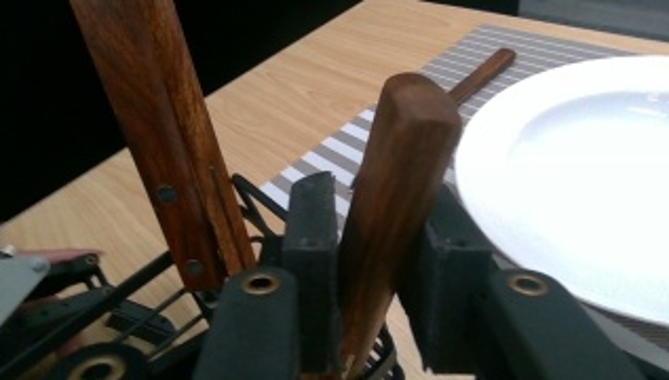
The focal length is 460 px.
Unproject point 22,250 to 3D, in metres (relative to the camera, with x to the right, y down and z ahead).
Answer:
(-0.271, 0.052, 0.391)

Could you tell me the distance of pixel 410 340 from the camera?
24.8cm

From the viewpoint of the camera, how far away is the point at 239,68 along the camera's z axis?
1.202 meters

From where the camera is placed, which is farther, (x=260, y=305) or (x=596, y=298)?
(x=596, y=298)

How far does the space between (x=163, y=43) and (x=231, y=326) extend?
0.101 meters

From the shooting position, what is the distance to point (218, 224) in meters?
0.145

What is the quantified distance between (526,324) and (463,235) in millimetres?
19

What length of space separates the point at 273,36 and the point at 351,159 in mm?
959

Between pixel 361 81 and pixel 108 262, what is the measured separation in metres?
0.280

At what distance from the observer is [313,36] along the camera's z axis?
1.841 ft

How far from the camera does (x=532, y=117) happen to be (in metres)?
0.311

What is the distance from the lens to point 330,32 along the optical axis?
21.88 inches

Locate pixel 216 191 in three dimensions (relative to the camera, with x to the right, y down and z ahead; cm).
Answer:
(-3.8, 0.0, 14.5)

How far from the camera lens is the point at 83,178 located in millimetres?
451

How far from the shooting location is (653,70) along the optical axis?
310mm

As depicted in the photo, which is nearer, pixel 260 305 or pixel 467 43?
pixel 260 305

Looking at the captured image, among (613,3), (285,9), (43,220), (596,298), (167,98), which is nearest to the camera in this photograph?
(167,98)

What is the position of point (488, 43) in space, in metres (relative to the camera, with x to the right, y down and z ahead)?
(0.151, -0.144, 0.450)

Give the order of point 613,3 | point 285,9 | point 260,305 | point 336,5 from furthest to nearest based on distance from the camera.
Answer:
point 613,3 → point 336,5 → point 285,9 → point 260,305

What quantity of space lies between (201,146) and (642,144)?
287mm

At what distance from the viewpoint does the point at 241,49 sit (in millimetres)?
1174

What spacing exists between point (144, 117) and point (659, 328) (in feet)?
0.807

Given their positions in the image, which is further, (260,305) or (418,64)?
(418,64)
